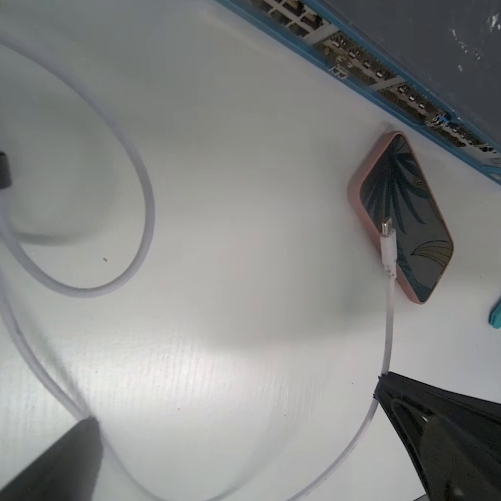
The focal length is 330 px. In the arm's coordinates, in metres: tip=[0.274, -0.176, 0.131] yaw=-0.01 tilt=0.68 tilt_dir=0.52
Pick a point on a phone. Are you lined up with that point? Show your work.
Phone: pixel (388, 190)
Where the gripper would land if lowered straight down: (145, 312)
Gap right in the picture: about 0.193 m
Gap up in the picture: about 0.062 m
Picture right, in the arm's axes = (cos(yaw), sin(yaw)) = (cos(-0.01), sin(-0.01)) = (1.000, -0.010)
Picture up, in the arm's axes = (-sin(yaw), cos(yaw)) = (0.010, 1.000)
Move = gap right * picture right + gap up * picture up = 0.193 * (1.000, -0.010) + 0.062 * (0.010, 1.000) = (0.194, 0.060) m
Goal = tip + move = (0.274, -0.176) + (0.194, 0.060) = (0.468, -0.116) m
Length of the move = sqrt(0.194^2 + 0.060^2) = 0.203 m
Lined up (within 0.02 m)? 0.203 >= 0.02, so no
